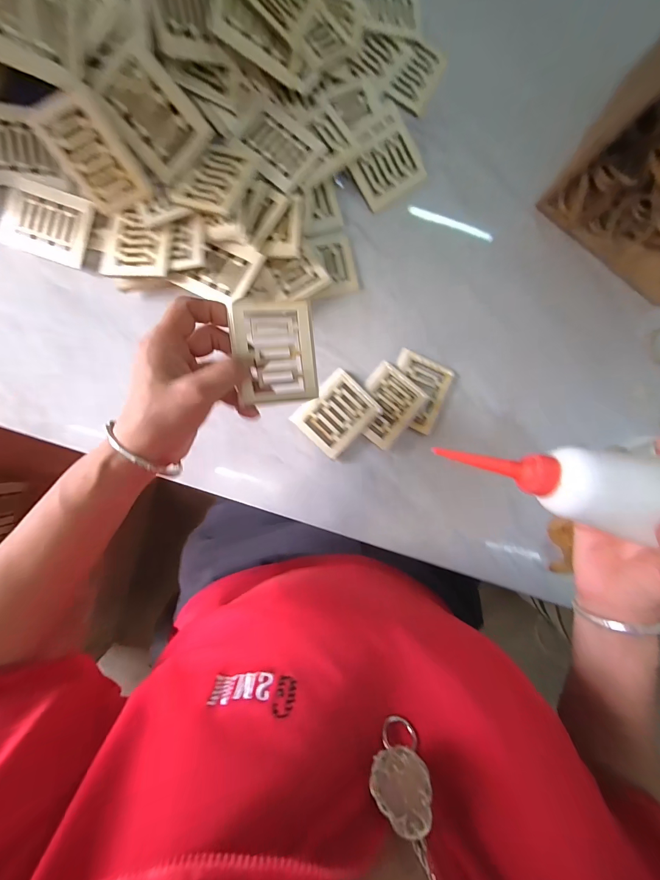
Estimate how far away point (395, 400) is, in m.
0.380
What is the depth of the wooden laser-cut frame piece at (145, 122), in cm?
31.1
